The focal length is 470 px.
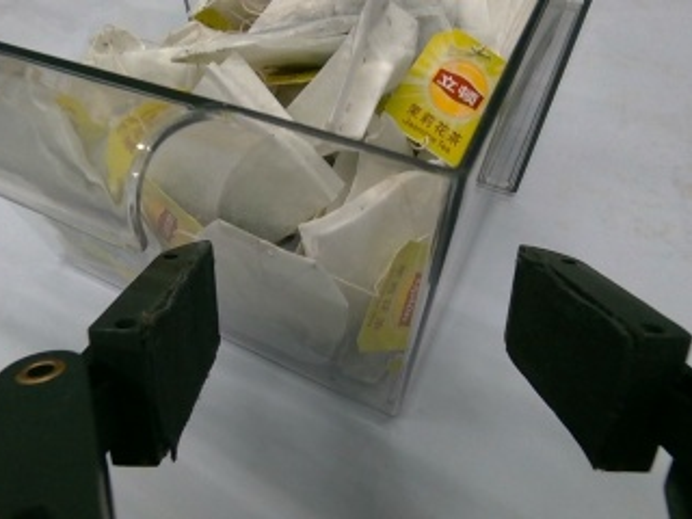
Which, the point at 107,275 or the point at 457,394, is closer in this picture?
the point at 457,394

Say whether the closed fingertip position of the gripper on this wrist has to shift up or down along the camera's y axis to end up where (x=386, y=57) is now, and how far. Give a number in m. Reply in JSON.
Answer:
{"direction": "up", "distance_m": 0.052}

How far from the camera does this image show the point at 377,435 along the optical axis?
0.450 feet

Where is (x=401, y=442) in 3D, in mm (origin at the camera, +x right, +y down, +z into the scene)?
(16, 53, 136)

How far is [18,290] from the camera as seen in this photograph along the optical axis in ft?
0.55

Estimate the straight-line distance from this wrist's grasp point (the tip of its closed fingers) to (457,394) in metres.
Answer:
0.06

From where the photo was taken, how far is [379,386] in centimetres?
13.3

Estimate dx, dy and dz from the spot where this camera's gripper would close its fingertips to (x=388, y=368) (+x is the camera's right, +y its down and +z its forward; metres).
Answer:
(0.008, 0.022, 0.012)

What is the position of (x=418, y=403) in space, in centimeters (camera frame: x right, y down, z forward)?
(2.2, 4.3, 14.3)

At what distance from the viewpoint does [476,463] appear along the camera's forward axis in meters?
0.13

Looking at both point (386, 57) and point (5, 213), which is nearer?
point (386, 57)

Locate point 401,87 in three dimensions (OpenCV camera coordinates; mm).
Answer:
(15, -47, 129)

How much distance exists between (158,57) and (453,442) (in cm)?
13.3

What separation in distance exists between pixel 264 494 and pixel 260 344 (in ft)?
0.14

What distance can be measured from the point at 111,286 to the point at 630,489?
0.17m

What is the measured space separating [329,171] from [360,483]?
0.09 metres

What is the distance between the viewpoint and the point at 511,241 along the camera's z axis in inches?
7.20

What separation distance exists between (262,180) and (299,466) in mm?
81

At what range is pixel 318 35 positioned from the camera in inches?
4.70

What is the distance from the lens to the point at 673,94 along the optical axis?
244 millimetres

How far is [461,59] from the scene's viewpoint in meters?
0.13

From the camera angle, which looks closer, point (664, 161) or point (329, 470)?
point (329, 470)

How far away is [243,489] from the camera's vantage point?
128 millimetres

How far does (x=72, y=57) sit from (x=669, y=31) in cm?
35.7

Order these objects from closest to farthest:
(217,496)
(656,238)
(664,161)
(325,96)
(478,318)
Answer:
(325,96) < (217,496) < (478,318) < (656,238) < (664,161)

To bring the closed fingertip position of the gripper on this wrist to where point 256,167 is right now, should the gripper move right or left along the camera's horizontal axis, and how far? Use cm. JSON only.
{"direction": "left", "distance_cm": 2.4}

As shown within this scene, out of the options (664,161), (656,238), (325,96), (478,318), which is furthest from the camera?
(664,161)
